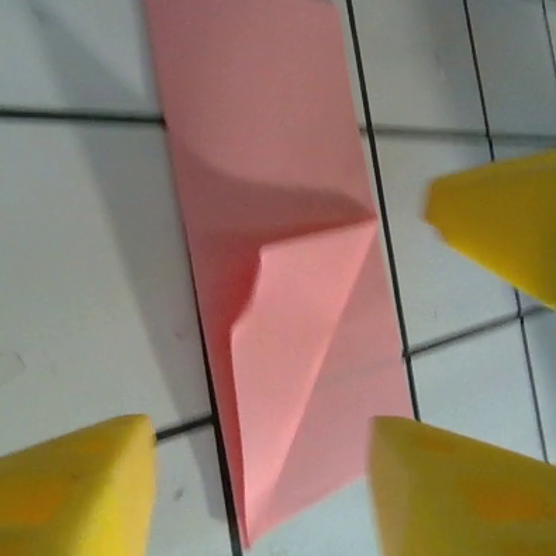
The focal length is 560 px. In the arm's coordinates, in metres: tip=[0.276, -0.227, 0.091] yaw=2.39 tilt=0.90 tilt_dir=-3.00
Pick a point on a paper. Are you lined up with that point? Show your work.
Paper: at (276, 179)
Going straight down, the gripper lands at: (78, 405)
Error right in the picture ≈ 0.071 m
Error up in the picture ≈ 0.080 m
Picture right, in the arm's axes = (cos(yaw), sin(yaw)) = (cos(2.39), sin(2.39)) = (-0.731, 0.683)
Picture up, in the arm's axes = (-sin(yaw), cos(yaw)) = (-0.683, -0.731)
Move = error right * picture right + error up * picture up = 0.071 * (-0.731, 0.683) + 0.080 * (-0.683, -0.731) = (-0.107, -0.010) m
Goal = tip + move = (0.276, -0.227) + (-0.107, -0.010) = (0.169, -0.237) m
Length of the move = sqrt((-0.107)^2 + (-0.010)^2) = 0.107 m
Lined up (within 0.02 m)? 0.107 >= 0.02, so no
